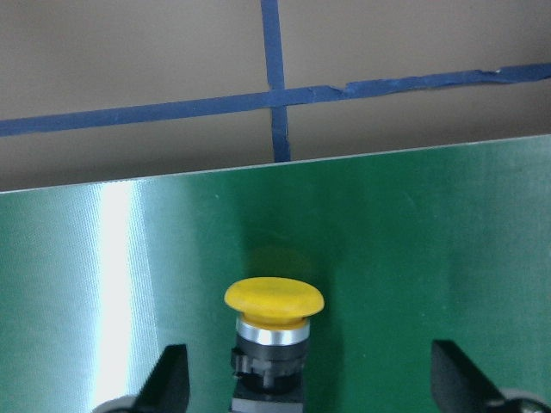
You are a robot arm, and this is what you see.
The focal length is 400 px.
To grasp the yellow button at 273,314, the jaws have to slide left.
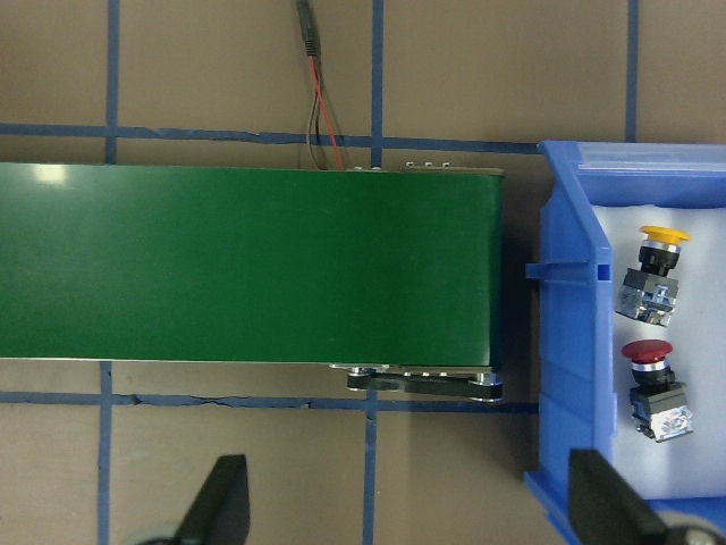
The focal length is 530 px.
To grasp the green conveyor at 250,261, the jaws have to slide left.
